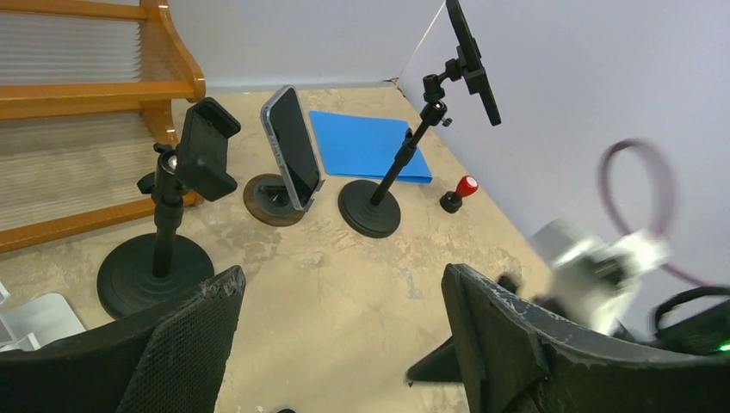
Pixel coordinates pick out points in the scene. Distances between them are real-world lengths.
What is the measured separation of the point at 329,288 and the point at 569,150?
21.74 inches

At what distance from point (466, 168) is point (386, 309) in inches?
19.87

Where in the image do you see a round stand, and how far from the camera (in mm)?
[267, 202], 524 mm

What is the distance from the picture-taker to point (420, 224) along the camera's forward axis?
0.663m

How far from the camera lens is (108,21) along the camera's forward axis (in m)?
0.395

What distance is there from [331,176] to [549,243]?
434 millimetres

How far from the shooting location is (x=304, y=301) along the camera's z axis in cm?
47.2

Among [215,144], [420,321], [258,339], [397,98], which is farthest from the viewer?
[397,98]

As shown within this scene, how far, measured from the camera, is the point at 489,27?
2.570 feet

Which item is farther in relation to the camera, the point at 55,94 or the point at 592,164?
the point at 592,164

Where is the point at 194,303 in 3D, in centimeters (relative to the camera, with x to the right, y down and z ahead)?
(-4.7, 2.5, 9.8)

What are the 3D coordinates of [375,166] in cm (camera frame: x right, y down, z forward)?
(1.0, -8.1, 68.6)

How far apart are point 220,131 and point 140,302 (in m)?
0.211

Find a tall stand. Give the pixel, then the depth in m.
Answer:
(371, 210), 0.601 m

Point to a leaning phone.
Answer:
[291,145]

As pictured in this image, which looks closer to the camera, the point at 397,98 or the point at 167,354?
the point at 167,354

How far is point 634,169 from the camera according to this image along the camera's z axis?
0.658 meters

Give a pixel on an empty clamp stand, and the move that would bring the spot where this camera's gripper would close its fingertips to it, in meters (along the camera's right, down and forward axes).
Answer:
(163, 232), offset (-0.177, -0.005, 0.181)

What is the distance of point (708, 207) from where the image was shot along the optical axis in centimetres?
60.0

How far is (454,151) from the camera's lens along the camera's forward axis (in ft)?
3.017

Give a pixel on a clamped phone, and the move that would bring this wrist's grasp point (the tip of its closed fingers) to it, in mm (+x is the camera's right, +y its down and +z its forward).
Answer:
(473, 60), offset (118, -186, 249)

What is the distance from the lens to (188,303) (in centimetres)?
9.7
